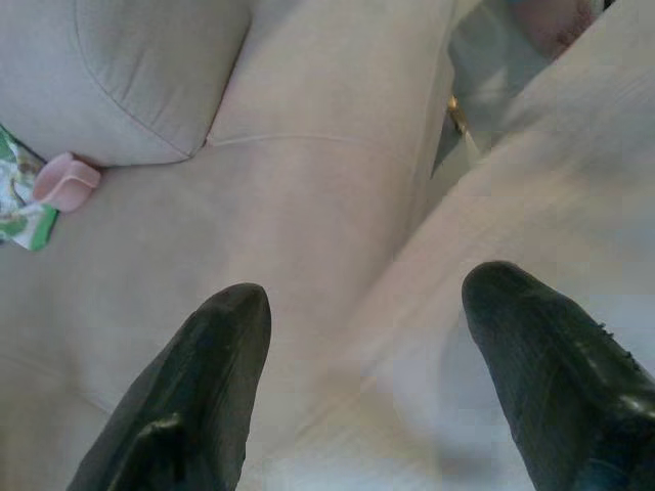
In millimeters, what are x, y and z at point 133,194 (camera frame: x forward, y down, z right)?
(474, -62, -223)

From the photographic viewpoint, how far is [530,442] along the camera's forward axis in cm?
7.4

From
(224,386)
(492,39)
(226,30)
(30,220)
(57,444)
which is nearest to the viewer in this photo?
(224,386)

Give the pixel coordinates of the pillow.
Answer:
[553, 174]

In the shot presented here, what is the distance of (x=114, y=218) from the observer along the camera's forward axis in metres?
0.48

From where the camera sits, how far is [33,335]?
1.602 feet

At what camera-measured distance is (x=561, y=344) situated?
0.222 ft

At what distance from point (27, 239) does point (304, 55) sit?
0.44 m

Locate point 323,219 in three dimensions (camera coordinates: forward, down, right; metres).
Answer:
(0.349, -0.025, -0.002)

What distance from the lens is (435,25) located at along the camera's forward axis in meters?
0.41

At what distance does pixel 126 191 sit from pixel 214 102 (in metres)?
0.15

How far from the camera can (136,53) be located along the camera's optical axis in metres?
0.38

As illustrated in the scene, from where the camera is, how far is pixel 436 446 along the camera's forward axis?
115 millimetres

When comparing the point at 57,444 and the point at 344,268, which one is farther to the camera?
the point at 57,444

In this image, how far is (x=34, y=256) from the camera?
549mm

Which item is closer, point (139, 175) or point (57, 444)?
point (57, 444)

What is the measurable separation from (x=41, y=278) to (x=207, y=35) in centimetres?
36.5

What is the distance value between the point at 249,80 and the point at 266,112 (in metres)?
0.06
